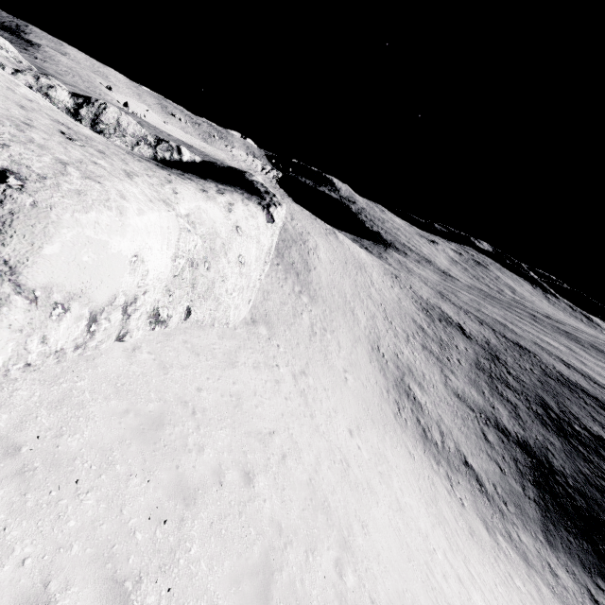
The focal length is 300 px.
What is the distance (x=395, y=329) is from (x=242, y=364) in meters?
37.4

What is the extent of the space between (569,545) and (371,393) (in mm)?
25086

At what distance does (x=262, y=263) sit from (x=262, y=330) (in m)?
4.50

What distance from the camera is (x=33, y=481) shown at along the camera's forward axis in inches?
188

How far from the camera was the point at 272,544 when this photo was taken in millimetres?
7422

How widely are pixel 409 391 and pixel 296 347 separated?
19739 millimetres

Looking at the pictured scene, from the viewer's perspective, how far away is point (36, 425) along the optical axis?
5422mm

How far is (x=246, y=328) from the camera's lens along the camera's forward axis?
1852cm

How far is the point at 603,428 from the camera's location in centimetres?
5272

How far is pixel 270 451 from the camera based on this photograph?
10664 mm

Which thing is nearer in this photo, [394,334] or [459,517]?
[459,517]

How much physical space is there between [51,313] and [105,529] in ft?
13.6

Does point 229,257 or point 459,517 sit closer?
point 229,257

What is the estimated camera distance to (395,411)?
3123 cm

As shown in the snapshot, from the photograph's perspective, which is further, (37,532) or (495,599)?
(495,599)

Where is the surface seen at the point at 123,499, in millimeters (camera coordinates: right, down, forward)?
(-3306, 3637, 5582)

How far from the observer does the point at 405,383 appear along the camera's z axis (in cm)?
3688

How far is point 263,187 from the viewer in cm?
2067

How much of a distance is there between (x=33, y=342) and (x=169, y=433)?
11.8ft

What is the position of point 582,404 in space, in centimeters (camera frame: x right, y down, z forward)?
(5420, 1965, 5850)

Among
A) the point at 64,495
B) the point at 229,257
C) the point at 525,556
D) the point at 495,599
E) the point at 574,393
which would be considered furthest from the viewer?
the point at 574,393

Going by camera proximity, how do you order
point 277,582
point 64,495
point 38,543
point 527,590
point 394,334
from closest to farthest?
point 38,543
point 64,495
point 277,582
point 527,590
point 394,334

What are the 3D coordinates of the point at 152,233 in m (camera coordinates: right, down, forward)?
(-4.19, -1.95, 8.47)
